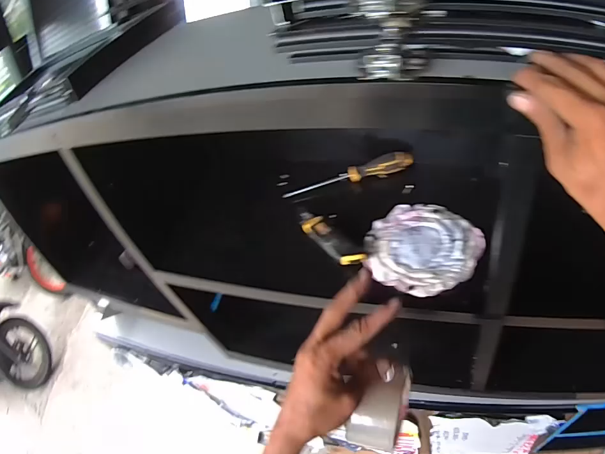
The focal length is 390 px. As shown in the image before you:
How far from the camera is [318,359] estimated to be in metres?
0.308

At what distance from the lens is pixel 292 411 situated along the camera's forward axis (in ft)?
1.000

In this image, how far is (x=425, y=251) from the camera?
0.534 metres

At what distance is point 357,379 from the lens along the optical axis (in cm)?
32.8

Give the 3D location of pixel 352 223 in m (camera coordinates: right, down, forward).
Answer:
(0.080, -0.006, 0.615)

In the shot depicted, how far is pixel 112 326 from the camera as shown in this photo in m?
1.196

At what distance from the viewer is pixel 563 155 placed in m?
0.201

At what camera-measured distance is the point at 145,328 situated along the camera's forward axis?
104.1cm

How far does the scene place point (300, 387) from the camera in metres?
0.309

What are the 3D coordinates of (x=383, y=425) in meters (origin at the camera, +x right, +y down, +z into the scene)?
(0.064, 0.181, 0.319)

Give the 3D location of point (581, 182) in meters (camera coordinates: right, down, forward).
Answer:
(0.166, -0.028, 0.192)

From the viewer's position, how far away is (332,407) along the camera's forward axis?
29.8 cm
